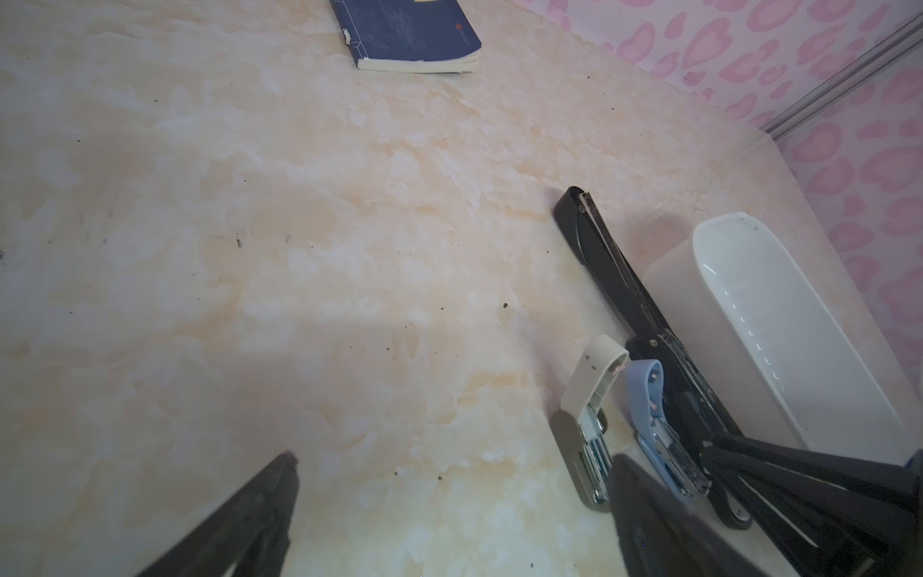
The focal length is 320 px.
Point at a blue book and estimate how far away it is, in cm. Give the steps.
Location: (404, 30)
Edge pixels: (343, 36), (478, 36)
Span in the image = 478 − 343 = 135 px
Real span ≈ 13.2 cm
Distance from the camera = focal length × real span ÷ span in the image = 320 × 13.2 ÷ 135 = 31.3 cm
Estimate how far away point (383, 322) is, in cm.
20.8
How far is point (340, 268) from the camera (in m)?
0.211
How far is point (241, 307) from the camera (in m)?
0.181
